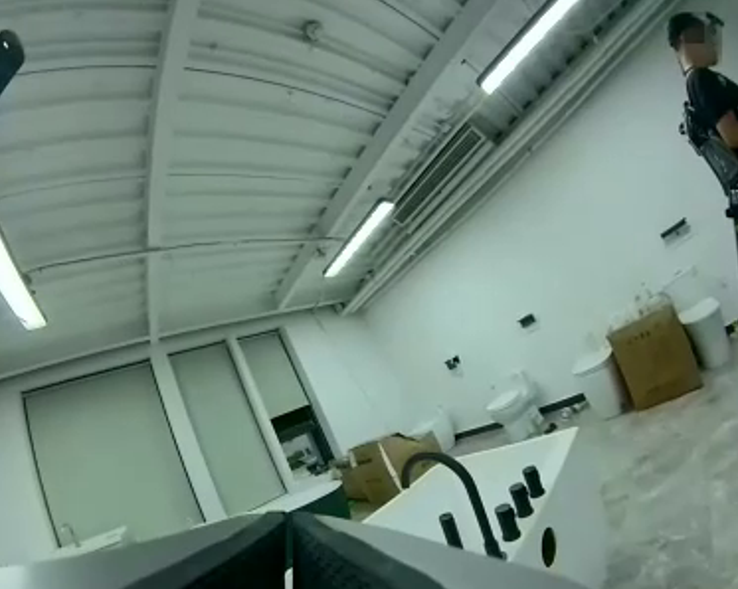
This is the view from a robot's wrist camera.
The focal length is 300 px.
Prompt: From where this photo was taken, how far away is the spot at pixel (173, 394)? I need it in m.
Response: Approx. 2.785 metres

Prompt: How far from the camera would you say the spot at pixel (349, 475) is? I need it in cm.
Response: Approx. 298.5 centimetres

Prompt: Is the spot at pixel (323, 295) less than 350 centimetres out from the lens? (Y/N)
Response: N

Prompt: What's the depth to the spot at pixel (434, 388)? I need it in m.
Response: Approx. 4.371 metres

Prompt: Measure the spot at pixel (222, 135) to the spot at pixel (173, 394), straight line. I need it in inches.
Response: Approx. 108.8 inches

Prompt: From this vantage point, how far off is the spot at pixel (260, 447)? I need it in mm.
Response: Approx. 3146 millimetres

